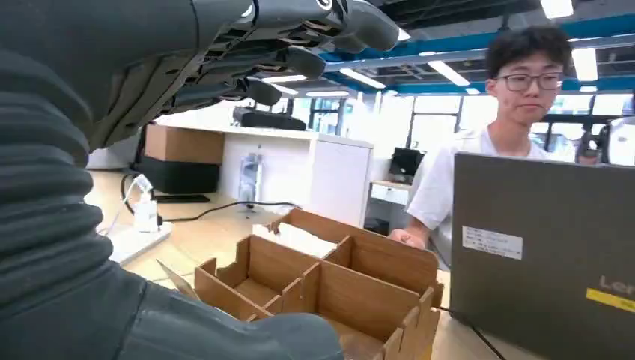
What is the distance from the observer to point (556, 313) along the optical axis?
0.35 m

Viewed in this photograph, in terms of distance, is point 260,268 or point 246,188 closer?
point 260,268

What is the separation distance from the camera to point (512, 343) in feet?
1.31

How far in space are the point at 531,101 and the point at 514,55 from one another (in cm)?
11.1

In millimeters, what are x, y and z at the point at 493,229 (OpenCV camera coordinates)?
(192, 49, 365)

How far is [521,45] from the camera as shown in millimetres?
720

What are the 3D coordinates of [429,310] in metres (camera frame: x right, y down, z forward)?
(0.085, 0.102, 0.263)

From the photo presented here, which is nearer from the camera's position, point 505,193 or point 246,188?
point 505,193

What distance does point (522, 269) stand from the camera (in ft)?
1.18

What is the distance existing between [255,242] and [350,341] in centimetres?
14.5

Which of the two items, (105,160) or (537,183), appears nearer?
(537,183)

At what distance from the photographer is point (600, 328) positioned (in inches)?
12.92

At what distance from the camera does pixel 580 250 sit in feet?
1.04

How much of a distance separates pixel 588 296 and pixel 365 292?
239mm

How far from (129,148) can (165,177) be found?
353mm

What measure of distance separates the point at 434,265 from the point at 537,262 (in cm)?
14.9

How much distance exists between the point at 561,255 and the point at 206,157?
102.3 cm

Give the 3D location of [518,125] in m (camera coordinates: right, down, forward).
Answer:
(0.475, -0.149, 0.787)

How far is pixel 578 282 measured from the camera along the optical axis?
1.074 ft

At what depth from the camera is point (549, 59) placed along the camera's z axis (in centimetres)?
69.7

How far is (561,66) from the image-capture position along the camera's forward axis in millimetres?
705
